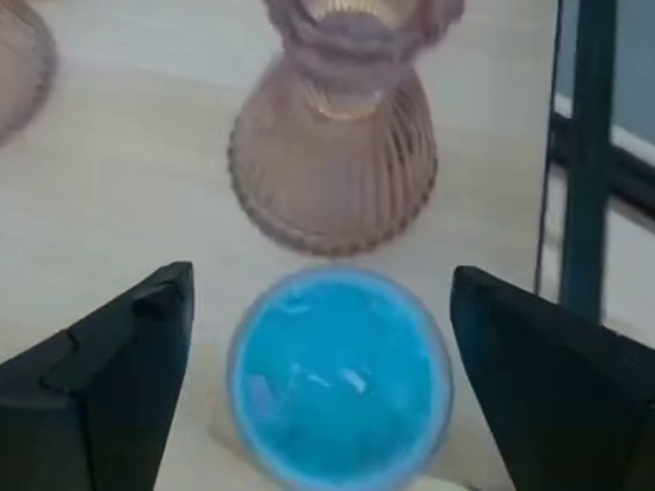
What two moves in the plane at right angles to the fingers would put the TCP in line with the small blue round light? Use a full sentence. The planar move that aligns the end effector with the small blue round light is 5 millimeters to the right and 32 millimeters down.
How far forward must the end effector still travel before its fingertips draw level with the small blue round light? Use a full sentence. Measured along the approach axis, the fingertips are short of the small blue round light by 6 millimeters.
